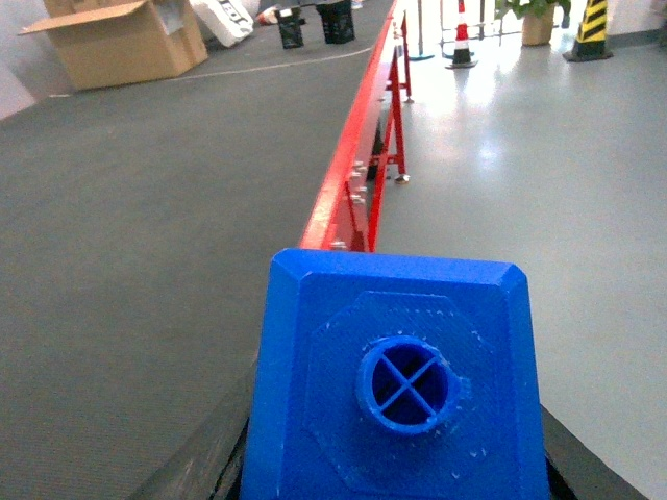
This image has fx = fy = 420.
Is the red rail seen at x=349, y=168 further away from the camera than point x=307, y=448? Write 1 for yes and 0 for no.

1

